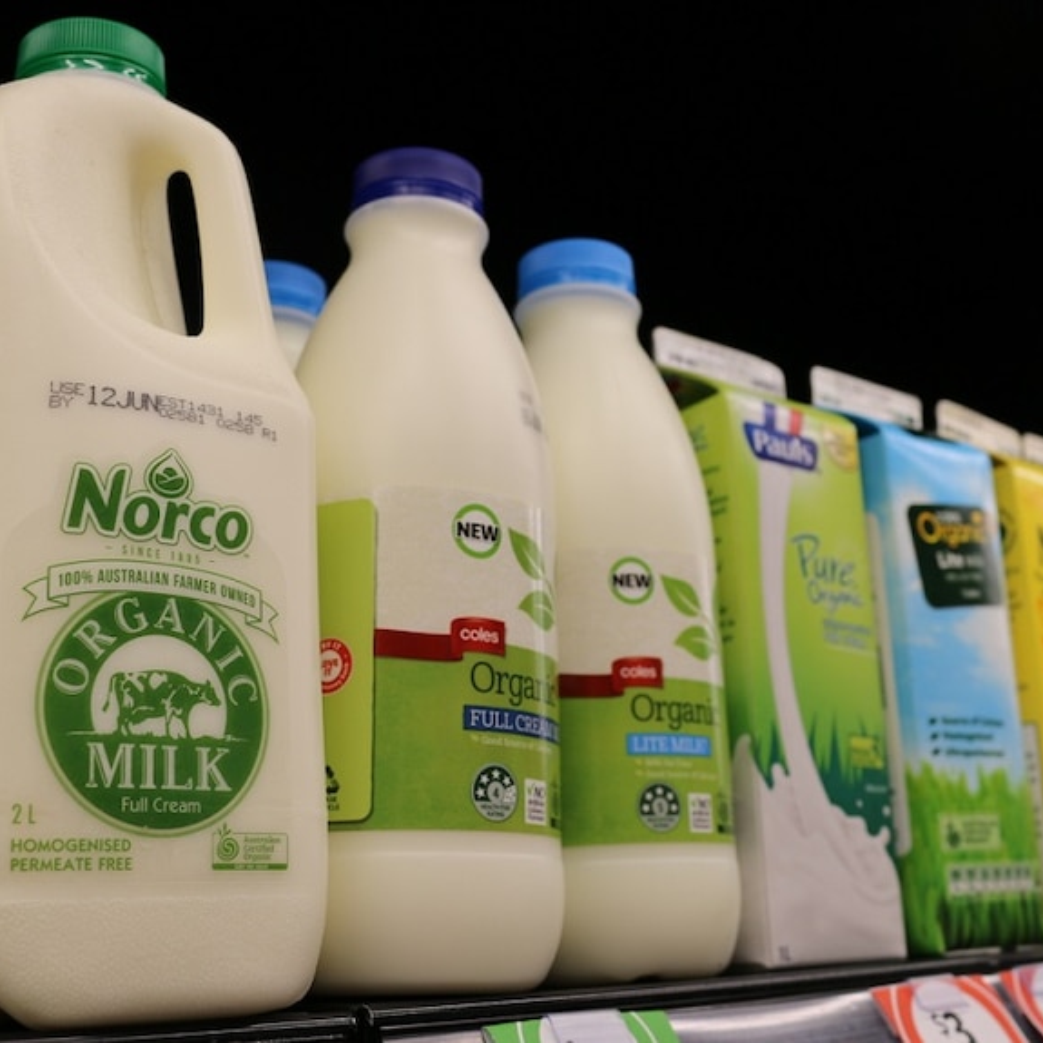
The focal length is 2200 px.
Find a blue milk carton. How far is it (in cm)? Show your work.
Pixel: (947, 677)
Edges: (887, 389), (991, 944)
Size in pixels = sqrt((991 - 887)^2 + (944 - 389)^2) = 565 px
Physical size ≈ 22.0 cm
Depth = focal length * physical size / size in pixels = 2200 * 22.0 / 565 = 85.7 cm
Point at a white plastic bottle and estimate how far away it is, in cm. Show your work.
Pixel: (434, 604)
Edges: (412, 147), (448, 989)
Size in pixels = sqrt((448 - 412)^2 + (989 - 147)^2) = 843 px
Physical size ≈ 26.0 cm
Depth = focal length * physical size / size in pixels = 2200 * 26.0 / 843 = 67.9 cm
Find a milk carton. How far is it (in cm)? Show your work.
Pixel: (793, 659)
Edges: (744, 354), (837, 958)
Size in pixels = sqrt((837 - 744)^2 + (958 - 354)^2) = 611 px
Physical size ≈ 22.5 cm
Depth = focal length * physical size / size in pixels = 2200 * 22.5 / 611 = 81.0 cm
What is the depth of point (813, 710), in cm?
80.6
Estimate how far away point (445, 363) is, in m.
0.710
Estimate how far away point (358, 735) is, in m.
0.658
